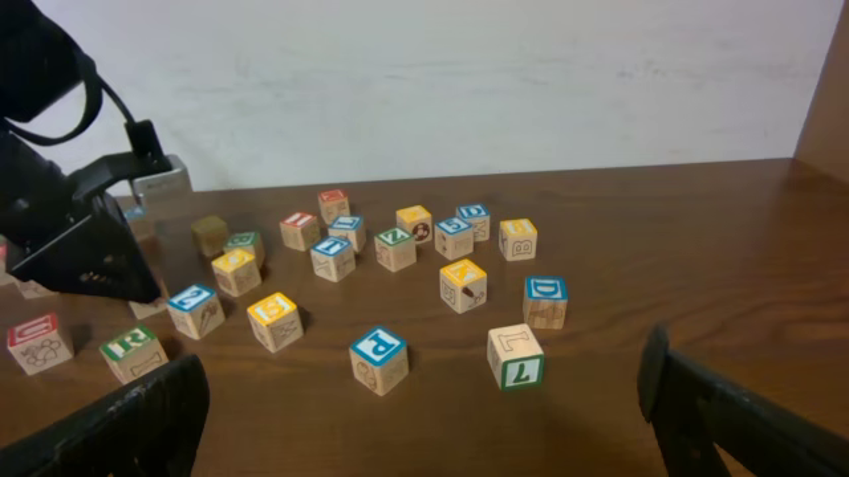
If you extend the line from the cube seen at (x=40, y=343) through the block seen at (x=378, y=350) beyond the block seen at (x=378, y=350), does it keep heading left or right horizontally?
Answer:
Right
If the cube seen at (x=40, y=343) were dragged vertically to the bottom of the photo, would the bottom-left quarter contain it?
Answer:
Yes
